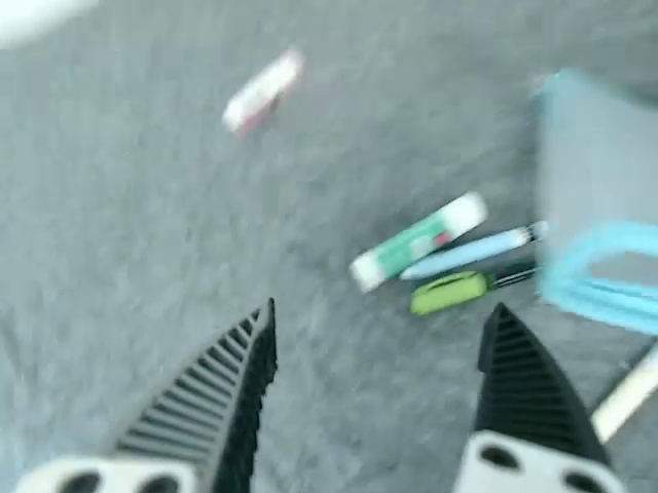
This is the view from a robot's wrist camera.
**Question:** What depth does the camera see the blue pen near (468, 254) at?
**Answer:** Roughly 0.263 m

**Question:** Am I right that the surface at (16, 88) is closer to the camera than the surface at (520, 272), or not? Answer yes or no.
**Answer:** No

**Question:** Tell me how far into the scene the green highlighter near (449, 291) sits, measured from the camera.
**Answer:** Roughly 0.258 m

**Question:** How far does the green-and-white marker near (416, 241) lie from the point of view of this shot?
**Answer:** Roughly 0.265 m

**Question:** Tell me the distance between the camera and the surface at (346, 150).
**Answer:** Roughly 0.294 m

